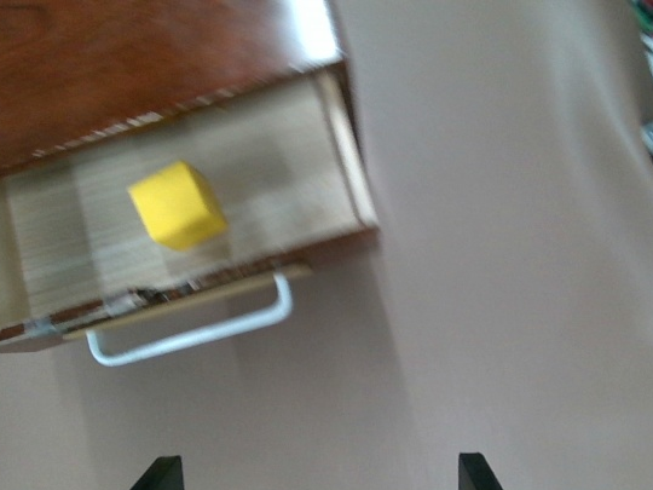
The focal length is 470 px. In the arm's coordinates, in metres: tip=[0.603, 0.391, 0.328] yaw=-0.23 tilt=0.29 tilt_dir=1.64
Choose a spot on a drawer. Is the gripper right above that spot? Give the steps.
Drawer: at (169, 260)
Going straight down, the gripper lands at: (368, 400)
Offset right in the picture ~ -0.162 m
Offset up in the picture ~ 0.127 m
Picture right, in the arm's axes = (cos(yaw), sin(yaw)) = (cos(-0.23), sin(-0.23)) = (0.974, -0.228)
Picture up, in the arm's axes = (-sin(yaw), cos(yaw)) = (0.228, 0.974)
Move = offset right * picture right + offset up * picture up = -0.162 * (0.974, -0.228) + 0.127 * (0.228, 0.974) = (-0.129, 0.161) m
Goal = tip + move = (0.603, 0.391) + (-0.129, 0.161) = (0.474, 0.552) m
Length of the move = sqrt((-0.129)**2 + 0.161**2) = 0.206 m
Lined up (within 0.02 m)? 0.206 >= 0.02, so no
